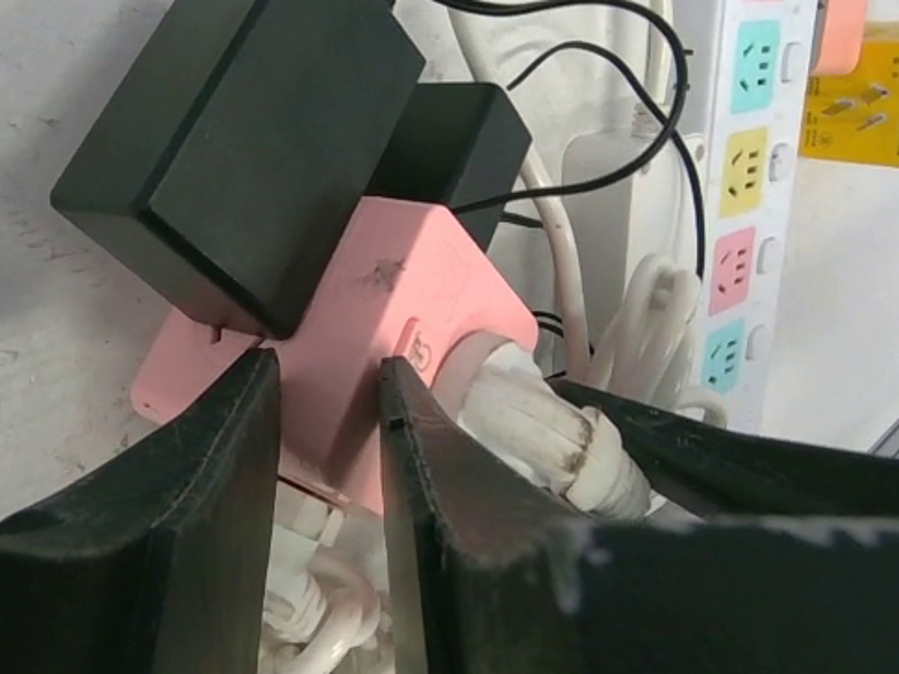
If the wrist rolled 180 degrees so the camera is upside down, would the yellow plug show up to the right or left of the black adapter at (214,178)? Left.
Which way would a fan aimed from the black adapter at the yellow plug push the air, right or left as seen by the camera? Right.
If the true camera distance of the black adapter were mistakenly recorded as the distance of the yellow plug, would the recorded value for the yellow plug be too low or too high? Too low.
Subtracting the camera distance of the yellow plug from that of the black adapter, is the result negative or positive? Negative.
